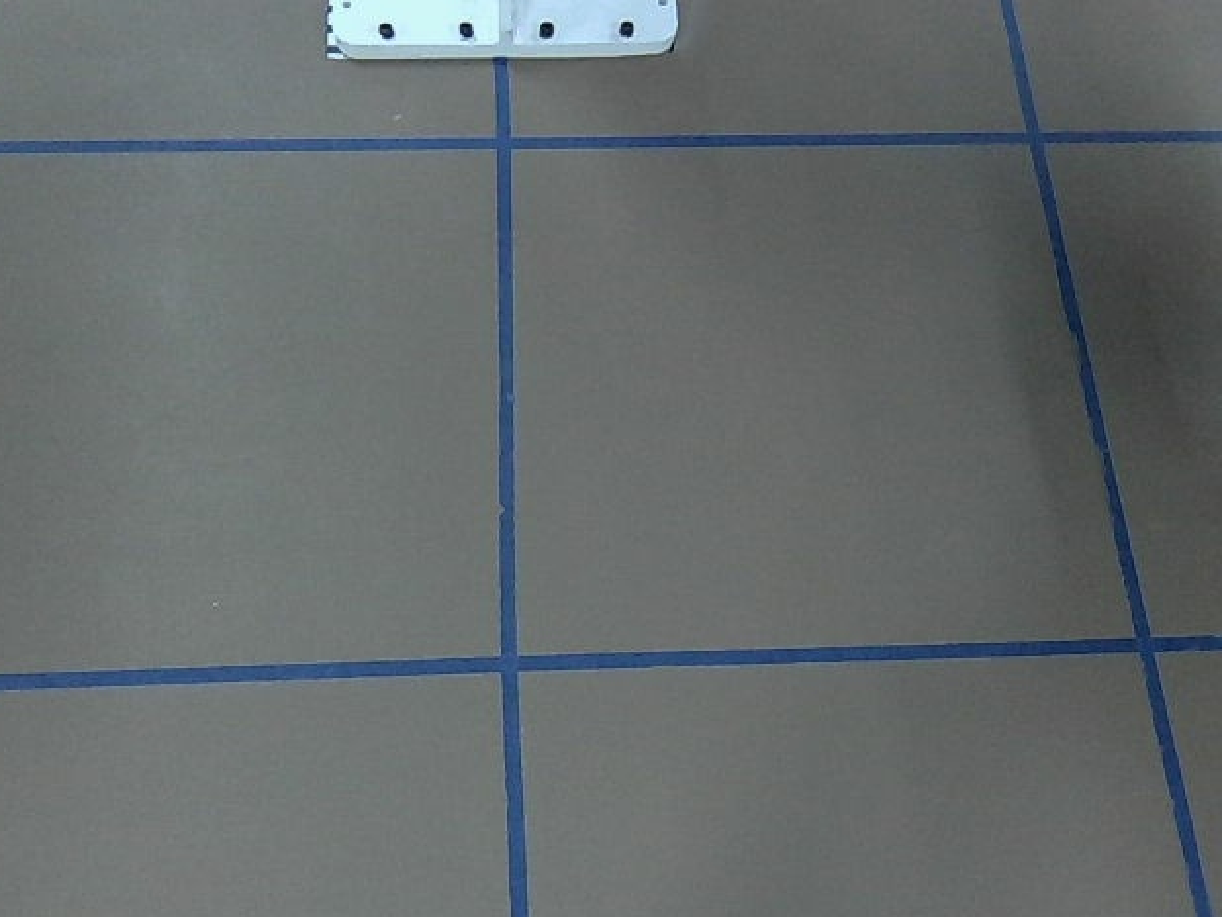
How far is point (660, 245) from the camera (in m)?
0.970
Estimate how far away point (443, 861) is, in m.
0.783
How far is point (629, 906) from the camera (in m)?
0.780
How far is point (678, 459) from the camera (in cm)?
89.8
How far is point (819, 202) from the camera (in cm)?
98.9
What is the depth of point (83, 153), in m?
0.974
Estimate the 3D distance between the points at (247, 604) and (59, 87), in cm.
44.2
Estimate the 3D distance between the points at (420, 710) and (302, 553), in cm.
12.9
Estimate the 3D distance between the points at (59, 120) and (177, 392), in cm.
25.0
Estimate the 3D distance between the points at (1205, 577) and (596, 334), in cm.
43.3
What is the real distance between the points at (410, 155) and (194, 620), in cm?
37.4
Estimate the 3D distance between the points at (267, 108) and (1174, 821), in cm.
79.0
